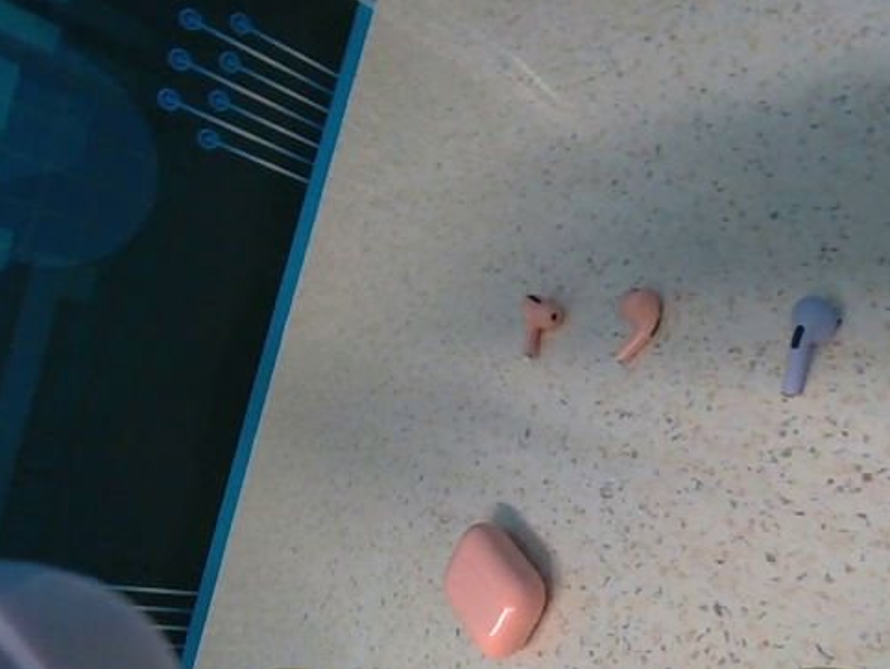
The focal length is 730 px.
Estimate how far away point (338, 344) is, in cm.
55.2
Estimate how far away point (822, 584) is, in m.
0.222
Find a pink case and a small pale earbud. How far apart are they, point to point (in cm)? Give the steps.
Pink case: pixel (493, 586), depth ≈ 31.2 cm
Small pale earbud: pixel (813, 316), depth ≈ 23.1 cm
Difference in the image plane ≈ 14.9 cm
Depth difference = 31.2 - 23.1 = 8.1 cm
Distance = √(difference in the image plane² + depth difference²) = √(14.9² + 8.1²) = 17.0 cm
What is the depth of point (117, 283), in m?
0.641
